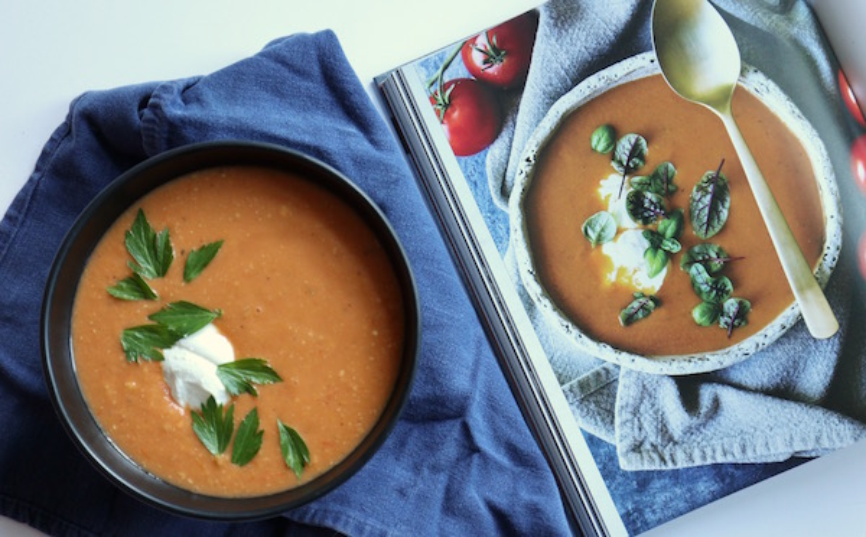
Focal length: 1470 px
Q: Give me the width of the black bowl at pixel column 67, row 298, please. (Unit: m)
A: 0.164 m.
